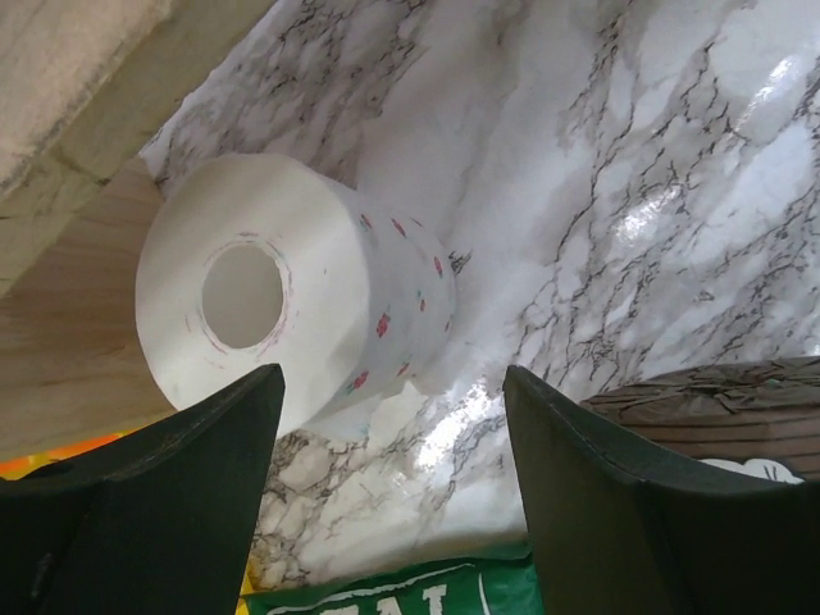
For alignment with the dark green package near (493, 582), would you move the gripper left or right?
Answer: Confirmed: right.
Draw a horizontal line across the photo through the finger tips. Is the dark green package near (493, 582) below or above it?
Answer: In the photo, the dark green package near (493, 582) is below the finger tips.
